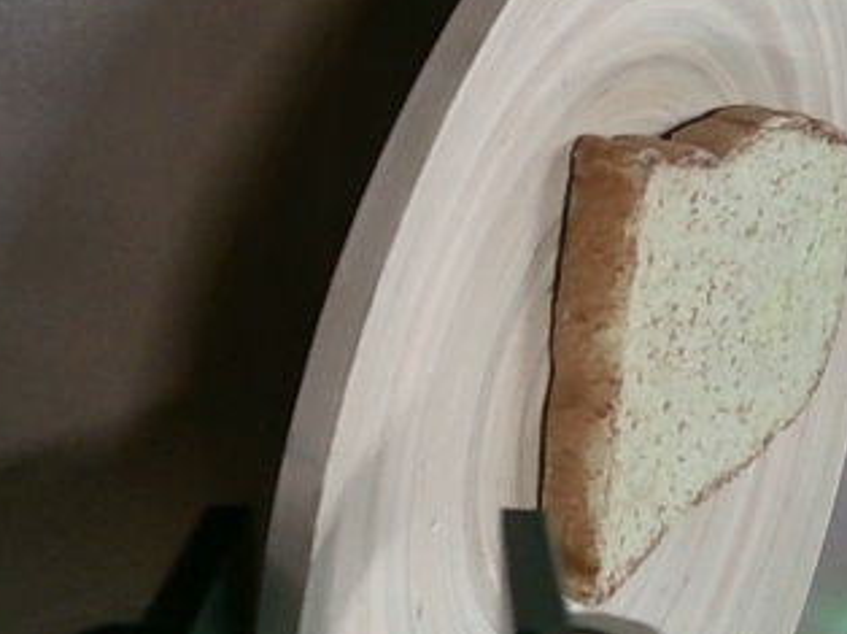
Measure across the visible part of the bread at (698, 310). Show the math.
Actual span ~ 11.2 cm
Edge pixels: (673, 526), (723, 108)
Apparent span = sqrt((723 - 673)**2 + (526 - 108)**2) = 421 px
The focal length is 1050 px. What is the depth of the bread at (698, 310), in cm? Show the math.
Depth = focal length * actual span / apparent span = 1050 * 11.2 / 421 = 27.9 cm
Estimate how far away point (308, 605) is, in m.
0.140
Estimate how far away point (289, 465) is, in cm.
14.1
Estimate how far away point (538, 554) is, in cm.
14.4
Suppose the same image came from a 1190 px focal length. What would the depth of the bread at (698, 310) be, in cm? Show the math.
Depth = focal length * actual span / apparent span = 1190 * 11.2 / 421 = 31.7 cm
